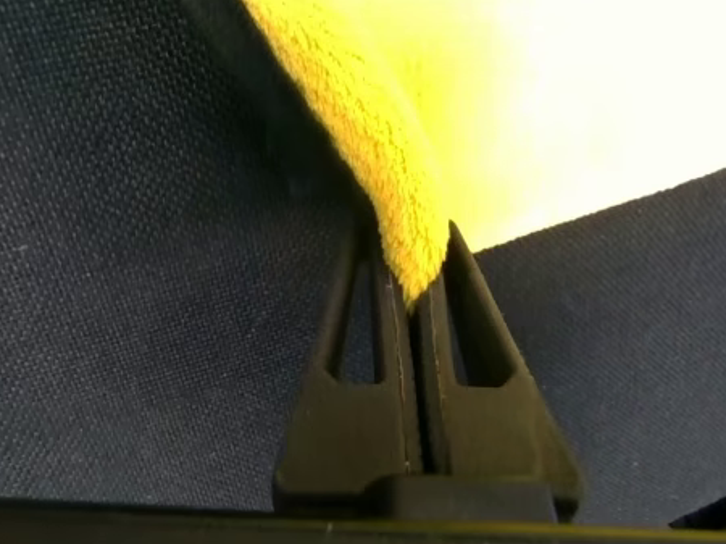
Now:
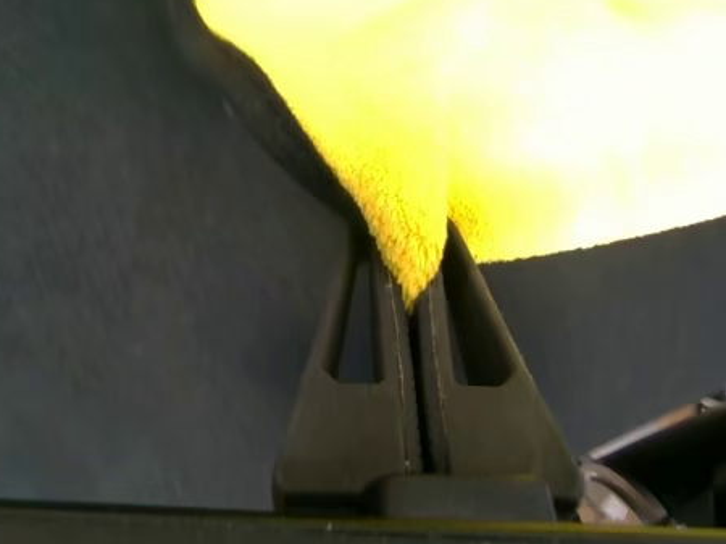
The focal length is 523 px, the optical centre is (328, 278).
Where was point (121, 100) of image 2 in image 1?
[130, 172]
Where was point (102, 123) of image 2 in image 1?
[99, 207]
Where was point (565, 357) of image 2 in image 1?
[648, 446]
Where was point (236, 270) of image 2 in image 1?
[287, 392]
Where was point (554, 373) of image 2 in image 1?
[633, 463]
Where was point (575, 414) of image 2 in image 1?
[645, 500]
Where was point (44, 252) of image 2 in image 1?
[12, 393]
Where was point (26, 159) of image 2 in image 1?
out of view
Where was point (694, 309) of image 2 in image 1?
out of view
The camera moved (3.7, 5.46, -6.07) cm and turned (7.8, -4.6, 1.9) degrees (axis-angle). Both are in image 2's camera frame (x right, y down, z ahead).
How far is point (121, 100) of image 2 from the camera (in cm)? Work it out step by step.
In image 1: (130, 172)
Lens distortion: small
With the camera's turn undone = (130, 172) rotated by (-7.8, 4.6, -1.9) degrees = (178, 252)
Shift in y = 252 - 100 = 152 px
Pixels from centre = 252 - 278 = -26 px
Depth = (focal length · move down - pixels from centre · move ahead) / shift = (523 · 5.46 - (-26) · (-6.07)) / 152 = (2855.58 - 157.82) / 152 = 2697.76 / 152 = 17.7 cm
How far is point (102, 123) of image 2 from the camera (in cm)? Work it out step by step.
In image 1: (99, 207)
Lens distortion: small
With the camera's turn undone = (99, 207) rotated by (-7.8, 4.6, -1.9) degrees = (148, 286)
Shift in y = 286 - 123 = 163 px
Pixels from centre = 286 - 278 = 8 px
Depth = (focal length · move down - pixels from centre · move ahead) / shift = (523 · 5.46 - 8 · (-6.07)) / 163 = (2855.58 - (-48.56)) / 163 = 2904.14 / 163 = 17.8 cm
